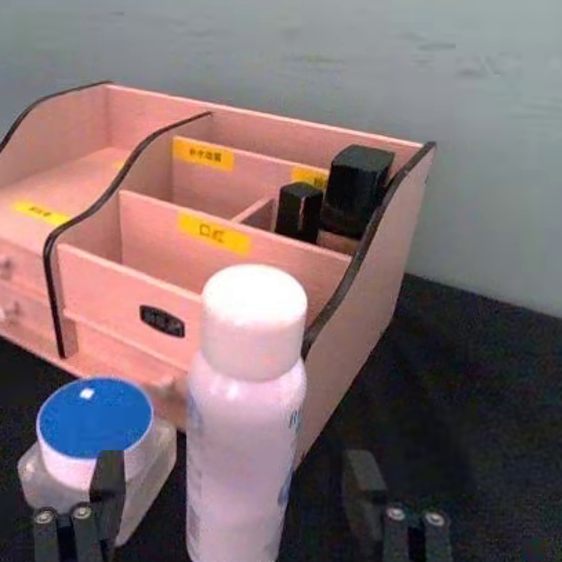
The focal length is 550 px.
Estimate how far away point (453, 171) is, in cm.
43.0
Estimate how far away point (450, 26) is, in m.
0.386
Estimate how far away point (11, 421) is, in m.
0.323
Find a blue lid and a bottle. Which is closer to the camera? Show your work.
Blue lid: at (91, 416), depth: about 25.3 cm
Bottle: at (247, 381), depth: about 18.0 cm
Comparison: 18.0 < 25.3
Closer to the camera: bottle
